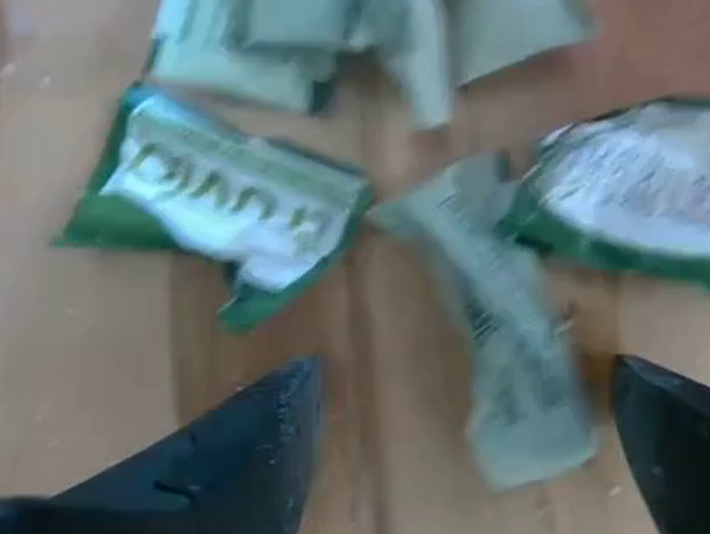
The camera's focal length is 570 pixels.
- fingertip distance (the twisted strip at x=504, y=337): 1 centimeter
